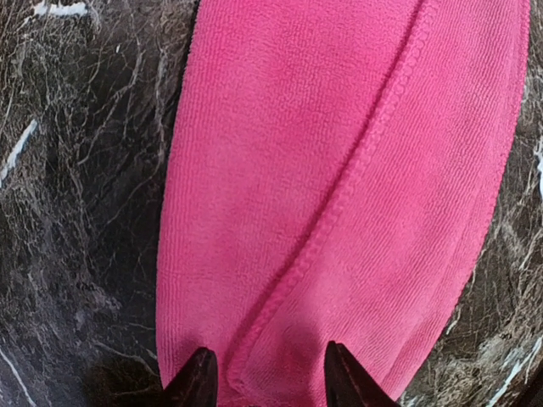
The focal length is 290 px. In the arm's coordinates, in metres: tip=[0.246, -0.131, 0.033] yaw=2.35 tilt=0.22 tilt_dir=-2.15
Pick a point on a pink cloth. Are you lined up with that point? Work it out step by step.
Pink cloth: pixel (345, 126)
Where the gripper would land: (272, 337)
Offset right in the picture ≈ 0.025 m
Offset up in the picture ≈ 0.078 m
Picture right, in the arm's axes = (cos(yaw), sin(yaw)) = (cos(2.35), sin(2.35)) = (-0.703, 0.711)
Picture up, in the arm's axes = (-sin(yaw), cos(yaw)) = (-0.711, -0.703)
Move = offset right × picture right + offset up × picture up = 0.025 × (-0.703, 0.711) + 0.078 × (-0.711, -0.703) = (-0.073, -0.037) m
Goal = tip + move = (0.246, -0.131) + (-0.073, -0.037) = (0.173, -0.168) m
Length of the move = √((-0.073)² + (-0.037)²) = 0.082 m
Lined up (within 0.02 m)? 0.082 ≥ 0.02, so no
